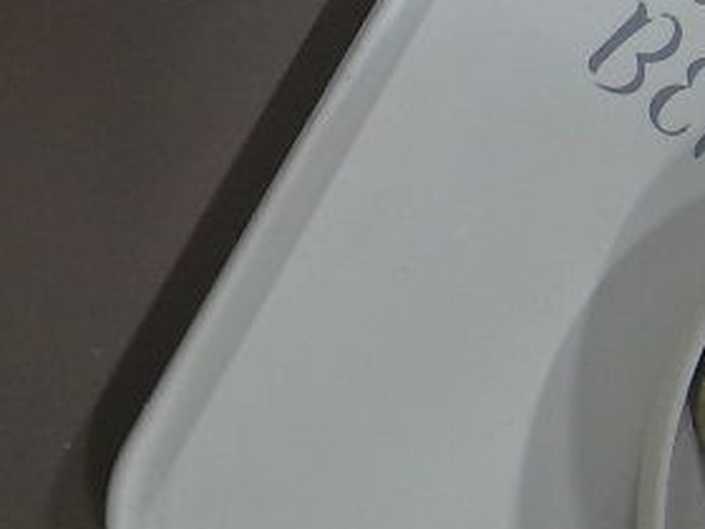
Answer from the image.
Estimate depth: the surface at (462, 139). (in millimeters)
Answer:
322 mm.
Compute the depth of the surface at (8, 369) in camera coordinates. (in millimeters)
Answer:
269 mm.
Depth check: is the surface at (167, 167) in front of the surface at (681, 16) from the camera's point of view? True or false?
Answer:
True.
